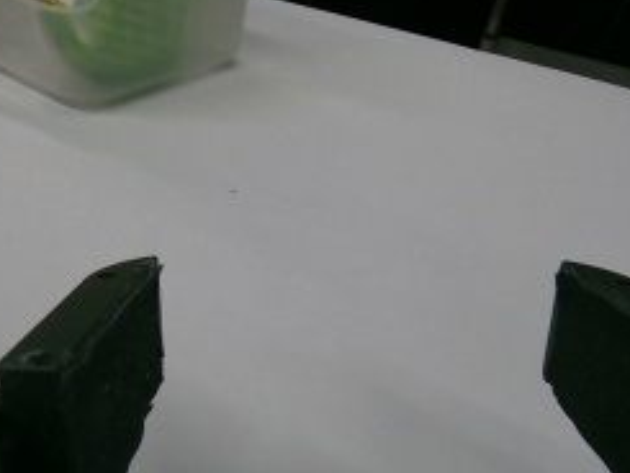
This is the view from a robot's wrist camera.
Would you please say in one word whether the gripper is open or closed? Open
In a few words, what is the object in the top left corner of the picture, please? A translucent plastic container
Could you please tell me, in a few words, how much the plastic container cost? Can't tell from the photo.
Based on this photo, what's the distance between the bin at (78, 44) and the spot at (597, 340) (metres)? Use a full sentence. The real-world distance between the bin at (78, 44) and the spot at (597, 340) is approximately 0.254 m.
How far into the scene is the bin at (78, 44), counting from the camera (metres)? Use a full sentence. The image puts the bin at (78, 44) at a depth of 0.258 m.
